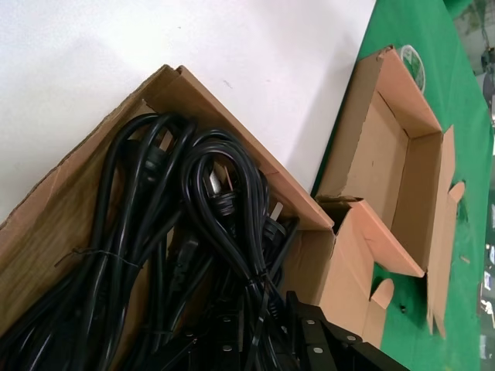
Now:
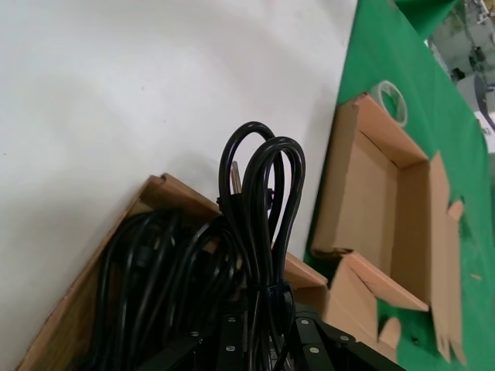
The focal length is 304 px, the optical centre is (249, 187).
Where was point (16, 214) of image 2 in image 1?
[2, 86]
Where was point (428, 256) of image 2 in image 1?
[430, 225]
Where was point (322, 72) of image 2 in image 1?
[347, 20]
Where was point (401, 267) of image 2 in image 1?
[400, 234]
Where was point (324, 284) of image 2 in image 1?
[330, 228]
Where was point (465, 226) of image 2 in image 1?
[462, 209]
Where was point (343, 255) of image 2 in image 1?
[350, 203]
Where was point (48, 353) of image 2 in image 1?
[29, 245]
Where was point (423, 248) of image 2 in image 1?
[425, 217]
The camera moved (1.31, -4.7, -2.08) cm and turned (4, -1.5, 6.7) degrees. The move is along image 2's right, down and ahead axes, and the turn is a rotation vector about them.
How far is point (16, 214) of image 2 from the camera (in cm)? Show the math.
Match in image 1: (2, 86)
Lens distortion: small
With the camera's turn undone = (2, 86) rotated by (-4, 1.5, -6.7) degrees = (11, 139)
Parallax in y = 139 - 214 = -75 px
Pixels from centre = 139 - 187 = -48 px
Depth = (focal length · move down - pixels from centre · move ahead) / parallax = (304 · (-4.7) - (-48) · (-2.08)) / (-75) = (-1428.8 - 99.84) / (-75) = -1528.64 / (-75) = 20.4 cm
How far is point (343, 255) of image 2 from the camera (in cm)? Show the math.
Match in image 1: (350, 203)
Lens distortion: small
With the camera's turn undone = (350, 203) rotated by (-4, 1.5, -6.7) degrees = (362, 212)
Parallax in y = 212 - 255 = -43 px
Pixels from centre = 212 - 187 = 25 px
Depth = (focal length · move down - pixels from centre · move ahead) / parallax = (304 · (-4.7) - 25 · (-2.08)) / (-43) = (-1428.8 - (-52)) / (-43) = -1376.8 / (-43) = 32.0 cm
